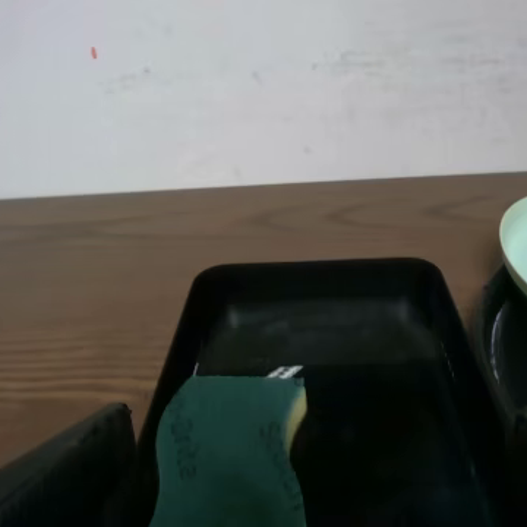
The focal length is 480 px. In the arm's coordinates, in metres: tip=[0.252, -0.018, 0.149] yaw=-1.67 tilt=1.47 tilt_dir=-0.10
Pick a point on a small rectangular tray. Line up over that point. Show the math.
Small rectangular tray: pixel (397, 447)
Spot straight below the gripper: below the image
Error right in the image: about 0.042 m
Error up in the image: about 0.113 m
Image right, in the arm's axes = (cos(yaw), sin(yaw)) = (cos(-1.67), sin(-1.67)) = (-0.099, -0.995)
Image up, in the arm's axes = (-sin(yaw), cos(yaw)) = (0.995, -0.099)
Move = error right * image right + error up * image up = 0.042 * (-0.099, -0.995) + 0.113 * (0.995, -0.099) = (0.108, -0.053) m
Target = tip + move = (0.252, -0.018) + (0.108, -0.053) = (0.360, -0.071) m
Distance to move = sqrt(0.108^2 + (-0.053)^2) = 0.120 m
Already lined up (within 0.02 m)? 0.120 >= 0.02, so no
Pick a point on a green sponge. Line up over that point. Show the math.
Green sponge: pixel (232, 419)
Spot straight below the gripper: below the image
Error right in the image: about -0.048 m
Error up in the image: about 0.105 m
Image right, in the arm's axes = (cos(yaw), sin(yaw)) = (cos(-1.67), sin(-1.67)) = (-0.099, -0.995)
Image up, in the arm's axes = (-sin(yaw), cos(yaw)) = (0.995, -0.099)
Move = error right * image right + error up * image up = -0.048 * (-0.099, -0.995) + 0.105 * (0.995, -0.099) = (0.109, 0.037) m
Target = tip + move = (0.252, -0.018) + (0.109, 0.037) = (0.361, 0.019) m
Distance to move = sqrt(0.109^2 + 0.037^2) = 0.115 m
Already lined up (within 0.02 m)? 0.115 >= 0.02, so no
